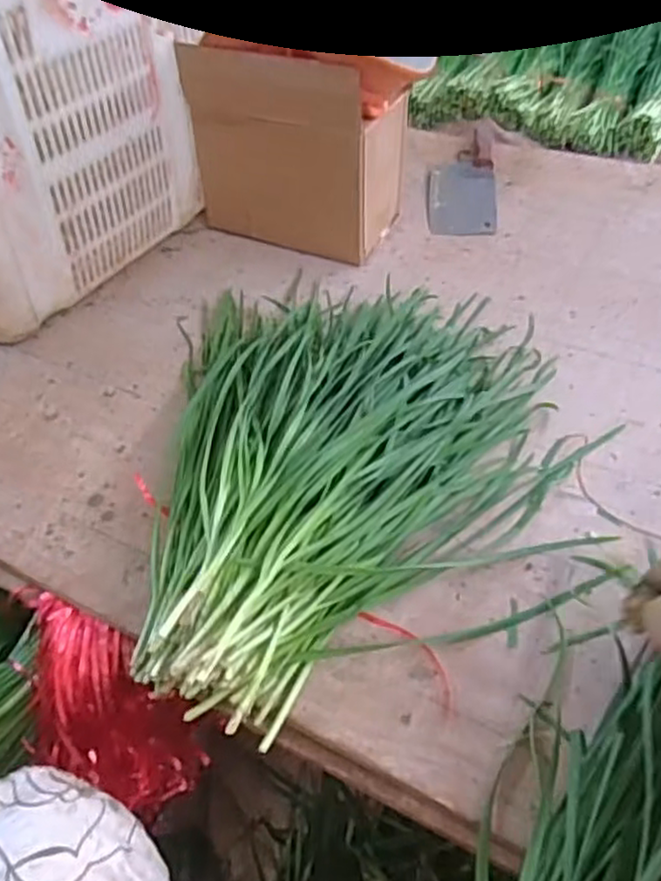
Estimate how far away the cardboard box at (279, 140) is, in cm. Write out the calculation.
Edge pixels: (183, 94), (409, 94)
Physical span ≈ 27.0 cm
Apparent span = 409 - 183 = 226 px
Focal length ≈ 690 px
Depth = focal length × physical span / apparent span = 690 × 27.0 / 226 = 82.4 cm
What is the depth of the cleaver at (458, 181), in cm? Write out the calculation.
Edge pixels: (475, 127), (475, 236)
Physical span ≈ 14.9 cm
Apparent span = 236 - 127 = 109 px
Depth = focal length × physical span / apparent span = 690 × 14.9 / 109 = 94.3 cm
